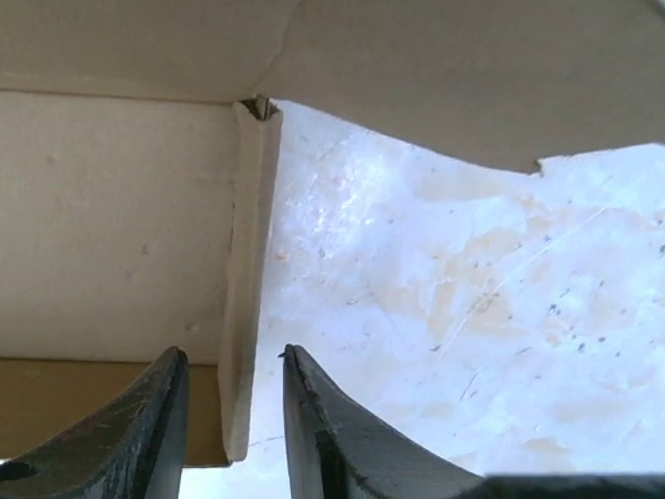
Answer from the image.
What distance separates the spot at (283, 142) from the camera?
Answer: Approximately 17.6 cm.
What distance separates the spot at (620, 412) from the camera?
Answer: Approximately 23.6 cm.
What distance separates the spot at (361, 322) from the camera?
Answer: Approximately 20.1 cm.
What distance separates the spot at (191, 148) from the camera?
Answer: Approximately 17.1 cm.
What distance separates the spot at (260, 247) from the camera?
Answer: Approximately 17.4 cm.
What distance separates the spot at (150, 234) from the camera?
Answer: Approximately 17.5 cm.
